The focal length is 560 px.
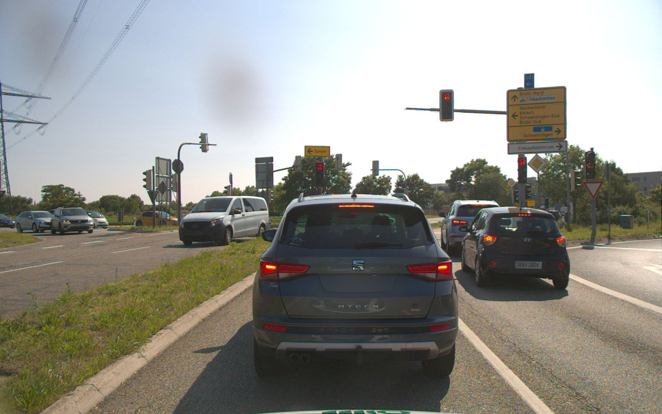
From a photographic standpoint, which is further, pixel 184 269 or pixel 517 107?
pixel 517 107

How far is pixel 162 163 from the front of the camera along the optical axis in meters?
35.0

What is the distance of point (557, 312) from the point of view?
801 centimetres

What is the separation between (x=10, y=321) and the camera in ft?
21.1

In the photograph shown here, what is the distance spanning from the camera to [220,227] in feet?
69.1

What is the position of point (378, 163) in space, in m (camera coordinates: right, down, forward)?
(3.94, -3.55, 51.83)

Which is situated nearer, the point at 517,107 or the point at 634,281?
the point at 634,281

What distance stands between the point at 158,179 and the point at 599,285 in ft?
94.3

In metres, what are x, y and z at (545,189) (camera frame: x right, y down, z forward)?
(25.57, -1.60, 67.92)

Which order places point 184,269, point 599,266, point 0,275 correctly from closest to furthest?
1. point 184,269
2. point 0,275
3. point 599,266

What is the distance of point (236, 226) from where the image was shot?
22072 millimetres

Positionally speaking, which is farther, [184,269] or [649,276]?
[649,276]

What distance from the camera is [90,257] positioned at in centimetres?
1623

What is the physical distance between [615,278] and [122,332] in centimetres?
1018

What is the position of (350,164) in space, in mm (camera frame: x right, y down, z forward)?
(1795, -4815, 72597)

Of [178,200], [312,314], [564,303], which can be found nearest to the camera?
[312,314]

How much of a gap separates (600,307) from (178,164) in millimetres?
32259

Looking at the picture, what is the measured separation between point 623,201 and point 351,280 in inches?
3028

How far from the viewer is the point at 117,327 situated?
19.5 feet

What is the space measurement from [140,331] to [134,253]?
12441 millimetres

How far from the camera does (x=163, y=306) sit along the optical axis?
7.20 meters

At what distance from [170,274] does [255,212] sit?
13.7 metres

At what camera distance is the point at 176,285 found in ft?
30.9
